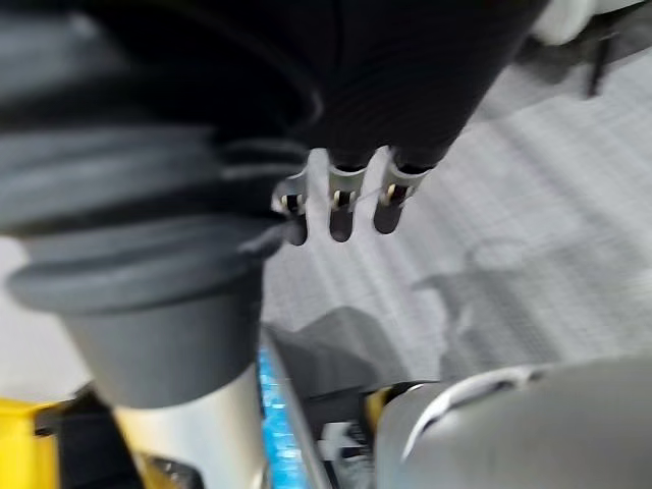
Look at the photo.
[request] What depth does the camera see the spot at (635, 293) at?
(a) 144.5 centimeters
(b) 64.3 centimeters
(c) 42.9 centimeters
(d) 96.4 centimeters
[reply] c
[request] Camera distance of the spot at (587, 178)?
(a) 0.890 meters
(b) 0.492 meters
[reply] b
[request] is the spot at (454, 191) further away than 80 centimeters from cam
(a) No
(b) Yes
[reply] a
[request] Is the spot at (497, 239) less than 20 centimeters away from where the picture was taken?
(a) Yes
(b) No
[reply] b
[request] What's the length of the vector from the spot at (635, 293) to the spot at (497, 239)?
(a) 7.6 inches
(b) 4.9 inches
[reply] a
